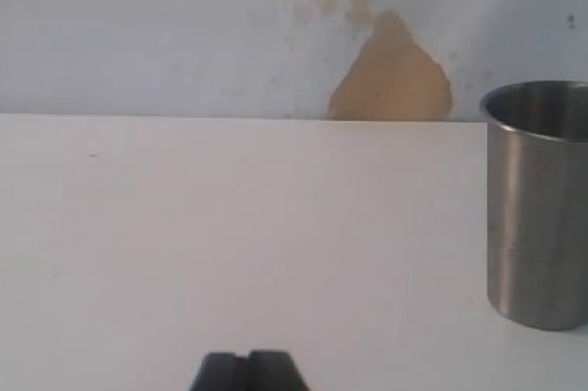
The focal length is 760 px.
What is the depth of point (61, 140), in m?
0.70
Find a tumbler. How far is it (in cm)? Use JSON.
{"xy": [567, 204], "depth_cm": 38.2}
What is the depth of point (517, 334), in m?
0.43
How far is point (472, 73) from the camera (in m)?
0.67
